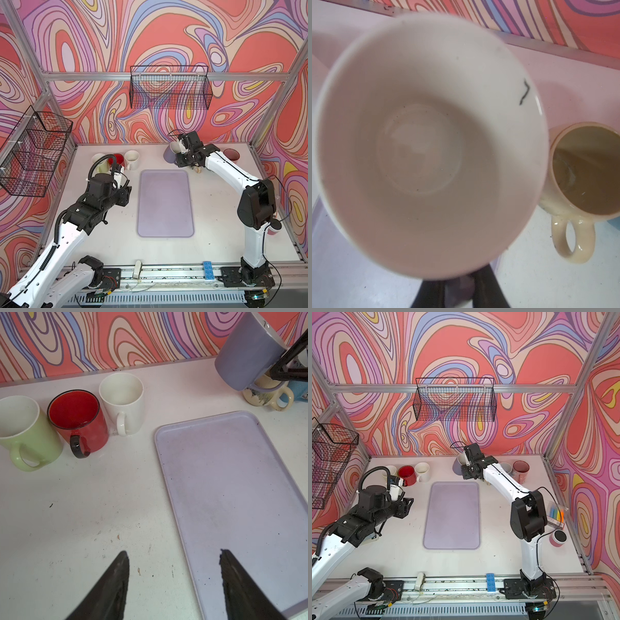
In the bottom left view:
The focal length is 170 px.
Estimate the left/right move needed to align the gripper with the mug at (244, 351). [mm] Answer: right: 111 mm
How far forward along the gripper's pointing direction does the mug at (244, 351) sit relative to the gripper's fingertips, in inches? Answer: approximately 9.7 in
